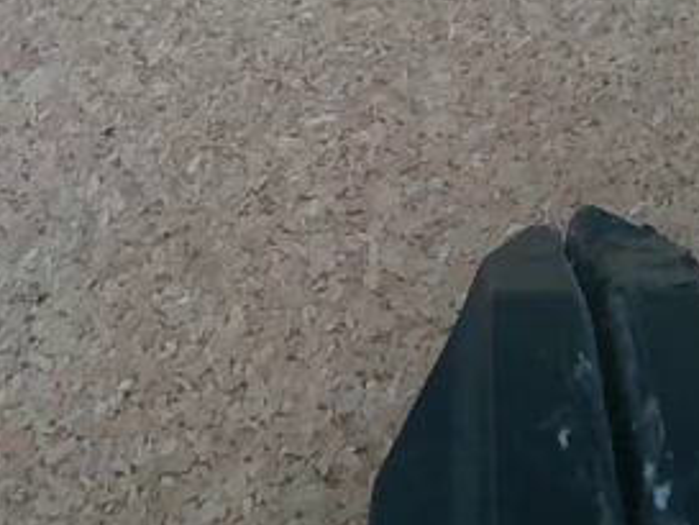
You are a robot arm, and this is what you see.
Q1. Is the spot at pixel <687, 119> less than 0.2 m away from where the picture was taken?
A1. yep

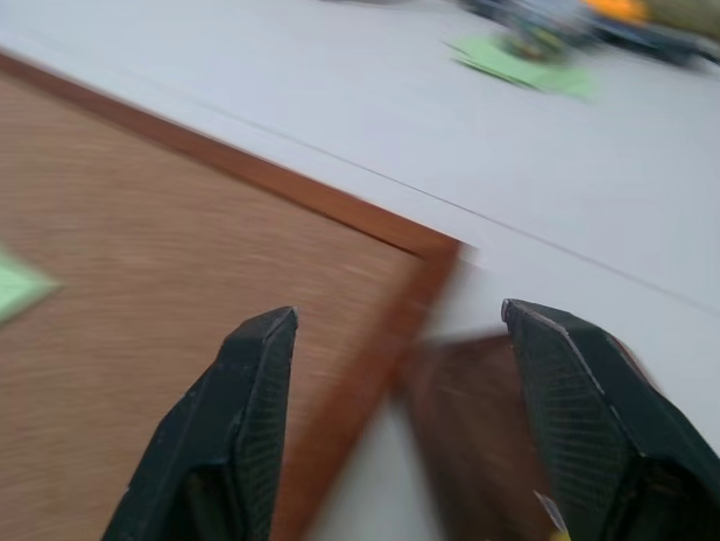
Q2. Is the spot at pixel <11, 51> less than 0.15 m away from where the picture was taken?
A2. nope

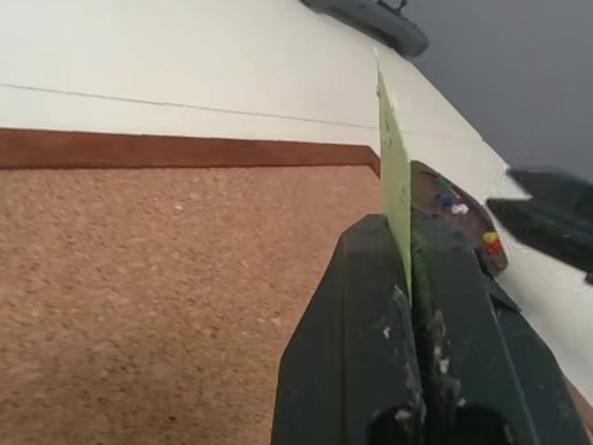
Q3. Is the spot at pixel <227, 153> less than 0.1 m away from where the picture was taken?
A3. nope

